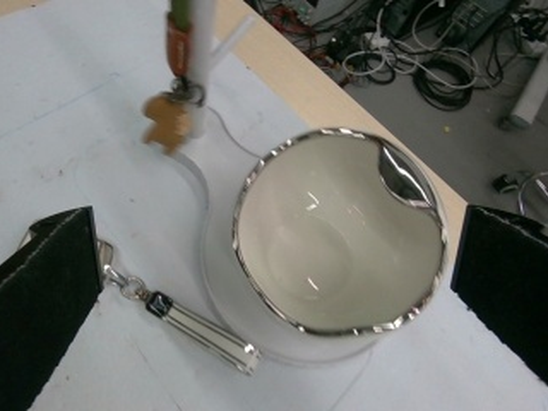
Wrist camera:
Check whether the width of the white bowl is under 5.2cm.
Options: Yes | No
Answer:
No
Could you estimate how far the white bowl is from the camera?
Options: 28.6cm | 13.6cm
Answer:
28.6cm
